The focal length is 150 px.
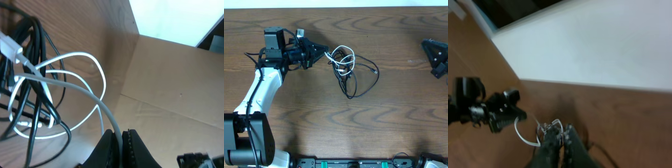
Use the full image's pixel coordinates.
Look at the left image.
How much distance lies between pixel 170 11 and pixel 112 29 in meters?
0.270

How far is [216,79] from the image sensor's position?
826 millimetres

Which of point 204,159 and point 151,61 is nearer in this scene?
point 204,159

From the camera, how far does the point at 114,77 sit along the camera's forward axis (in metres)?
0.782

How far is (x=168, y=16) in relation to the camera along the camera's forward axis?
66.7 cm

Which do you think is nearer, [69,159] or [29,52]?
[29,52]

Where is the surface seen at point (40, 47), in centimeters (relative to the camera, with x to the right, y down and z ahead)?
(-9.8, -5.1, 21.1)

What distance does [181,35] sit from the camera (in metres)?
0.810

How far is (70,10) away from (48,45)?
9.1cm

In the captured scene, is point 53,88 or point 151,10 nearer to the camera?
point 53,88

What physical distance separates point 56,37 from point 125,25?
0.447 metres

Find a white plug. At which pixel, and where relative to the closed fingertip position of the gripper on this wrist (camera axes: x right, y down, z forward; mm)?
[4,41], offset (-130, -83, 89)

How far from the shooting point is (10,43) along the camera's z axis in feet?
0.608

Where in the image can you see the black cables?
[40,42]

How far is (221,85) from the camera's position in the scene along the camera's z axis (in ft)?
2.678

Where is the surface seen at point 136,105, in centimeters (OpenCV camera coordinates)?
(15.7, 13.7, 97.6)

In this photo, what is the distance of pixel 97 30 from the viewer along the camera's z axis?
0.459m

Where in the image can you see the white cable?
(87, 93)

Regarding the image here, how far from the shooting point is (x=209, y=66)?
841mm

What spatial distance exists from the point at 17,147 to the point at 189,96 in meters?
0.860
